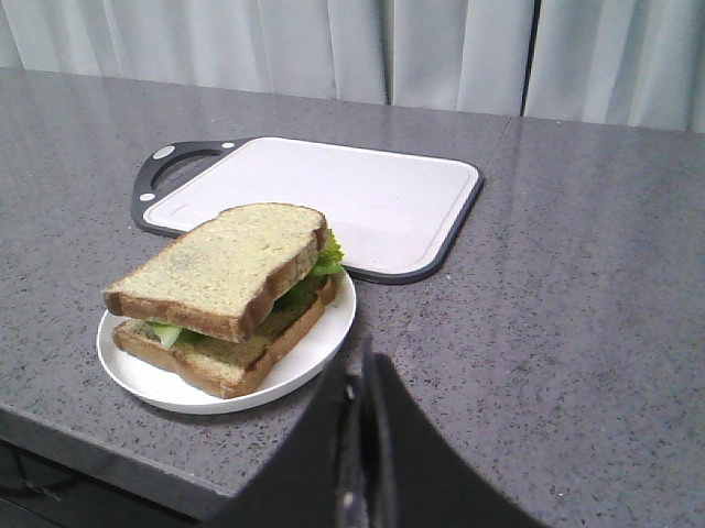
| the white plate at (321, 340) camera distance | 39cm |
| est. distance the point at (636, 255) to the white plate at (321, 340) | 28cm |
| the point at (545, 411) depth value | 33cm |
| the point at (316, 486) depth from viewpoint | 7cm |
